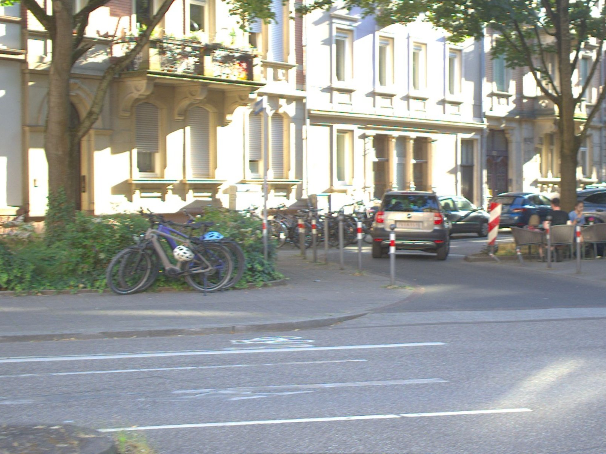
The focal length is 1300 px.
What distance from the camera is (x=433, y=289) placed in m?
20.6

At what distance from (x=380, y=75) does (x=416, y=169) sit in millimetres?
4193

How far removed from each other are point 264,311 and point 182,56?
19.1 metres

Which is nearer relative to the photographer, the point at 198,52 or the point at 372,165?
the point at 198,52

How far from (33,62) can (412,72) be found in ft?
58.6

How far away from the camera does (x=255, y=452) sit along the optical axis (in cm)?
753

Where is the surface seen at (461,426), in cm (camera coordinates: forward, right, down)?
(839, 103, 128)

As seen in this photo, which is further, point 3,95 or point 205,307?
point 3,95

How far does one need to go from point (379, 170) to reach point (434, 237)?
48.3ft

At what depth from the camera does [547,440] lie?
795 cm

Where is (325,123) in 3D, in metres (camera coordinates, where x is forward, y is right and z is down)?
(41.92, 0.72, -3.32)

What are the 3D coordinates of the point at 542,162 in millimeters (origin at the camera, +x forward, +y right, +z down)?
(54638, 10114, -2727)

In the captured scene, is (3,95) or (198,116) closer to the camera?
(3,95)

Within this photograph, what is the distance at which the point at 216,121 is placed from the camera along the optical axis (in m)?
37.8

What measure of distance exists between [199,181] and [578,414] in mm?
28509

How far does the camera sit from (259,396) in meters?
9.81

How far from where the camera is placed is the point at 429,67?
47.9 metres

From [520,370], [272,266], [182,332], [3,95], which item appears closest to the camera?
[520,370]

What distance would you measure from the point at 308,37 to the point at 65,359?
2958 centimetres

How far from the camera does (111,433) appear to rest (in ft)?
25.7

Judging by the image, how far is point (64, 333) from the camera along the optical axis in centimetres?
1483

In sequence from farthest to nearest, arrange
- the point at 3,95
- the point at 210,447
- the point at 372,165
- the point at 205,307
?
the point at 372,165
the point at 3,95
the point at 205,307
the point at 210,447

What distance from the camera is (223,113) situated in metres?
38.0
